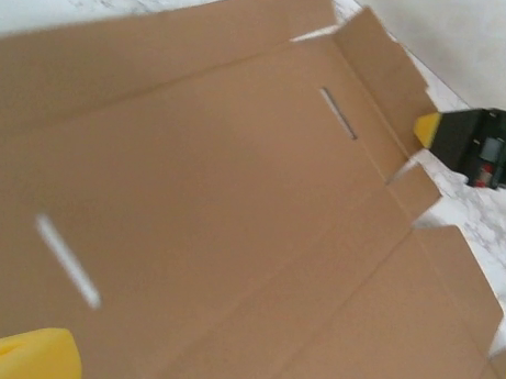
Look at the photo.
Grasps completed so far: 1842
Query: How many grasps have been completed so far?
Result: So far, 1842 grasps have been completed.
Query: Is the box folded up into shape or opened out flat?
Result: It is opened out flat.
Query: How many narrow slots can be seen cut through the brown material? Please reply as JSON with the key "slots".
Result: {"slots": 2}
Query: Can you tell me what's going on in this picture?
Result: A brown cardboard sheet with slots and flaps lies on a white, grey-veined marble-look surface, with yellow-tipped gripper parts at the edges of the view.
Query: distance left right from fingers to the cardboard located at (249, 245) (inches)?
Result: left: 1.3
